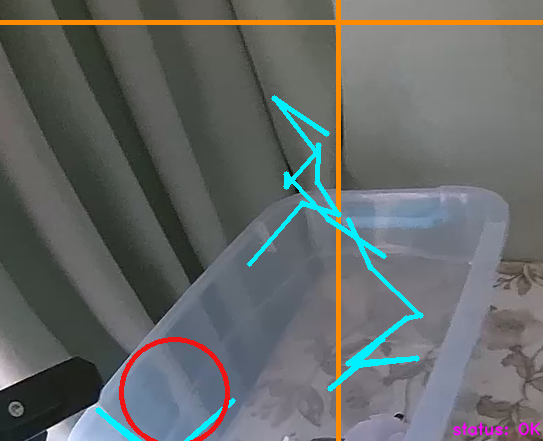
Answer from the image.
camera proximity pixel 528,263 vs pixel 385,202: Pixel 385,202.
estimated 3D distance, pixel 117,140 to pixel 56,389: 0.28 m.
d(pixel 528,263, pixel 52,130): 0.47 m.
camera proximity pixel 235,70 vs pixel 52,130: Pixel 52,130.
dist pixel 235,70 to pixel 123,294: 0.25 m.
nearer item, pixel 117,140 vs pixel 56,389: Pixel 56,389.
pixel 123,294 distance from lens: 0.34 m.
